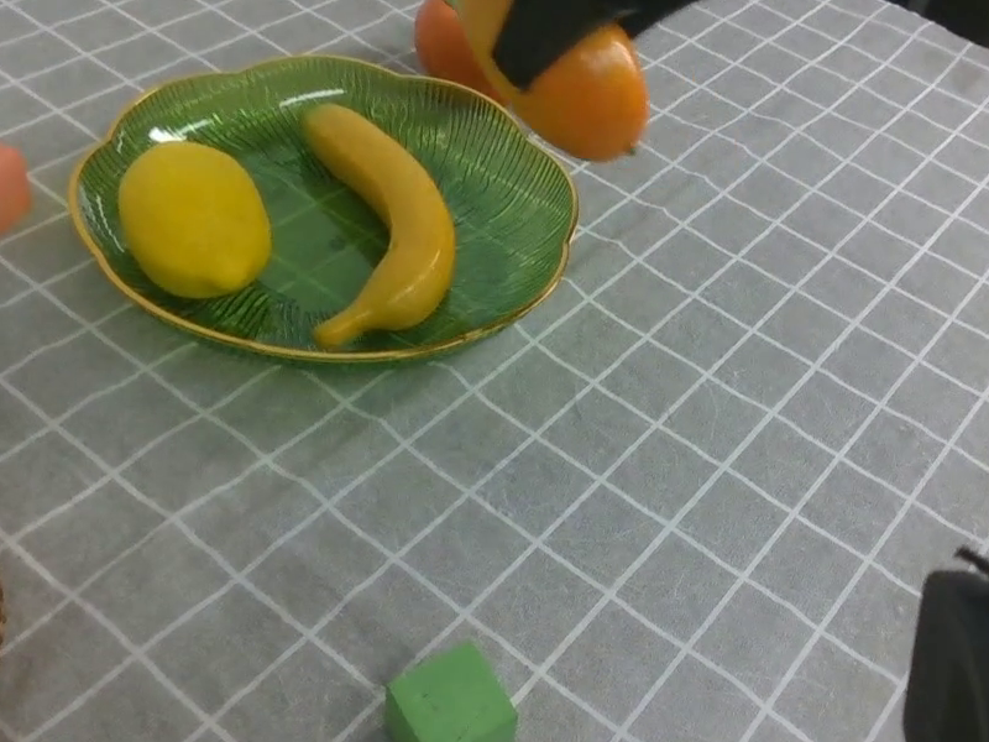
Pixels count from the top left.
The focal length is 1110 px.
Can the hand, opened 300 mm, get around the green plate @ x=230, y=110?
yes
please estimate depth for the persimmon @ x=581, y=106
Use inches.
19.1 in from the camera.
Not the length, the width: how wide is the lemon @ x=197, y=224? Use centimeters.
Something like 6.4 cm.
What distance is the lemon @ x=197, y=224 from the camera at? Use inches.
Roughly 20.0 in from the viewpoint.
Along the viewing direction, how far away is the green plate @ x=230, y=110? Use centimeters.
61.3 cm or so.
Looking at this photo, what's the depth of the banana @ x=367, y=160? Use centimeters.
Maybe 58.8 cm.
